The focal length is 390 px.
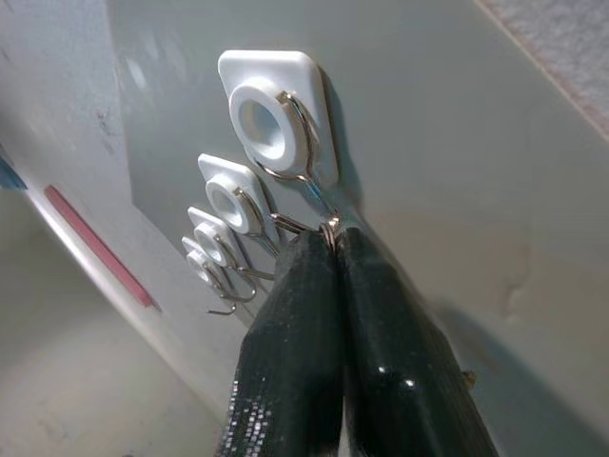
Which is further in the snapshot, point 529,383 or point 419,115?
point 529,383

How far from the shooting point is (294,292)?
2.69 inches

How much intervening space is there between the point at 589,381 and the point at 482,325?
0.025 m

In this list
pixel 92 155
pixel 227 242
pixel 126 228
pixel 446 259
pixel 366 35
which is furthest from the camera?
pixel 126 228

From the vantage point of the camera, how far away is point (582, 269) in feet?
0.247

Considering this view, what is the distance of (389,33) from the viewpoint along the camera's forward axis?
0.247 feet

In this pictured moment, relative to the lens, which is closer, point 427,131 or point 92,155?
point 427,131

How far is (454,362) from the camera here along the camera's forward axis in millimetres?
62

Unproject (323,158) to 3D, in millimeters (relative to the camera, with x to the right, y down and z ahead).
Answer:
(6, -19, 111)

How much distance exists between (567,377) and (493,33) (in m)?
0.083

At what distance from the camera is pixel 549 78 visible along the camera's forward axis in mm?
61

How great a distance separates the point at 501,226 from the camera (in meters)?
0.082

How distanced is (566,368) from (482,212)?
46 millimetres

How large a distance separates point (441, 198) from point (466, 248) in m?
0.014

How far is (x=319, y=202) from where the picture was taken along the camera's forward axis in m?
0.129

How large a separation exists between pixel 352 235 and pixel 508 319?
1.76 inches

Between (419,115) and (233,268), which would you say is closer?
(419,115)

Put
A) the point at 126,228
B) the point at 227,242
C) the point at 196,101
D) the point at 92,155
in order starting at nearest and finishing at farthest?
1. the point at 196,101
2. the point at 227,242
3. the point at 92,155
4. the point at 126,228

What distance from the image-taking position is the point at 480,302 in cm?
10.2

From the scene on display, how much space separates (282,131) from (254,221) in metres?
0.067

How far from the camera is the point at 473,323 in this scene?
0.357 ft

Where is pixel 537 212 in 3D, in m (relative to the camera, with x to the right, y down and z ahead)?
(0.045, -0.002, 0.075)

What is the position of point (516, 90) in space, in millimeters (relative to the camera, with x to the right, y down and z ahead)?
(36, -23, 65)
